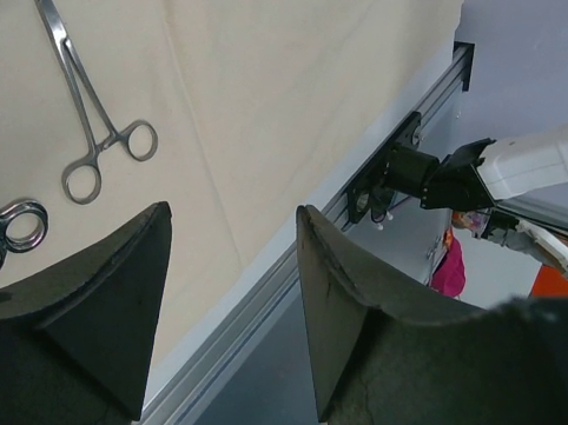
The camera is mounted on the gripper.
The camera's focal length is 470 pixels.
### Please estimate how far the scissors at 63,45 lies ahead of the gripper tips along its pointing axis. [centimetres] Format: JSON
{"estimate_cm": 11.7}

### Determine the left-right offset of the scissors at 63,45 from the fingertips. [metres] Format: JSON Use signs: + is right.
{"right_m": -0.096}

